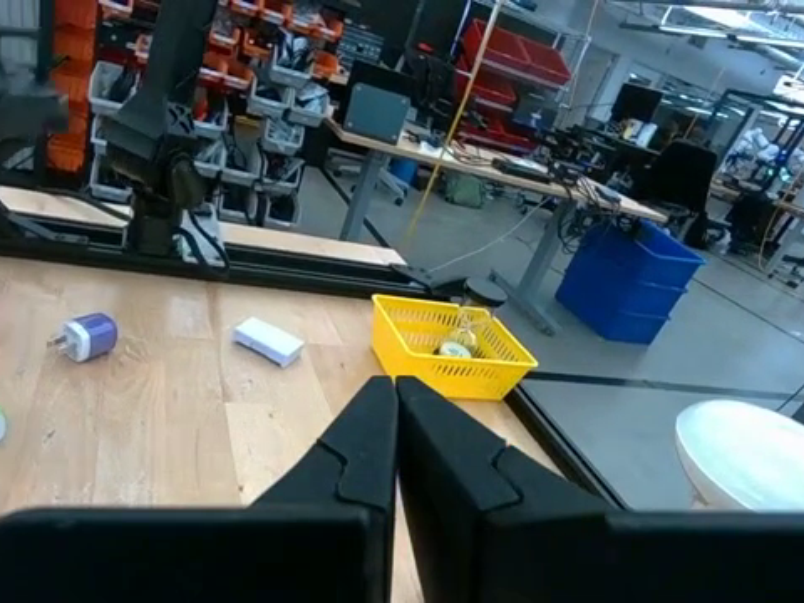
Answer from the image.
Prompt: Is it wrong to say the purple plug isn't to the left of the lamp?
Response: yes

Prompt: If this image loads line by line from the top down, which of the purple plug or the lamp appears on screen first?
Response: the purple plug

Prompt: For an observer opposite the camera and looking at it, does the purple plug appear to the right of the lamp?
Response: yes

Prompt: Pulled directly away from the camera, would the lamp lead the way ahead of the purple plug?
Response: no

